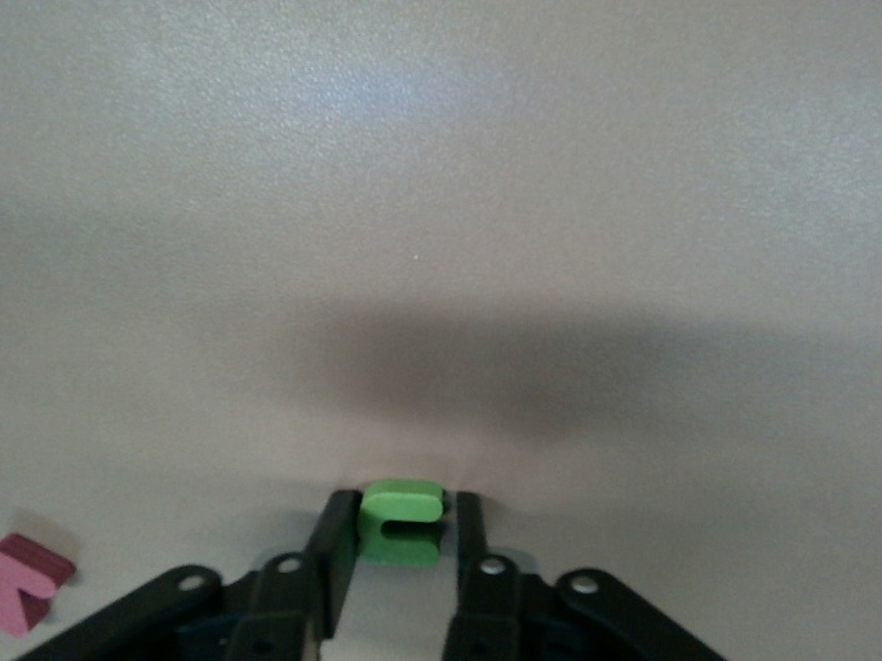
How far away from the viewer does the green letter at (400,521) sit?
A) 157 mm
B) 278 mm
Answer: A
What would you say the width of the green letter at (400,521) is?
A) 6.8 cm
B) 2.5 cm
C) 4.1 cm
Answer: B
